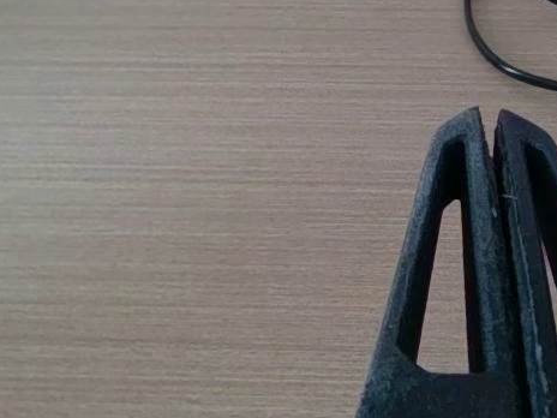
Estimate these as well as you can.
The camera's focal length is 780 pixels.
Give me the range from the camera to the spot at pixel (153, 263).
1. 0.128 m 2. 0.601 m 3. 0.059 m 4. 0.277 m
4

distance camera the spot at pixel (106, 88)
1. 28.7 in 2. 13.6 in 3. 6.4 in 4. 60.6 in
2

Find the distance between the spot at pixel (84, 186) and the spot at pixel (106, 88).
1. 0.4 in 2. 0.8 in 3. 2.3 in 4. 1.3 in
3

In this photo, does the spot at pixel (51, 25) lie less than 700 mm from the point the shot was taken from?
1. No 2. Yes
2

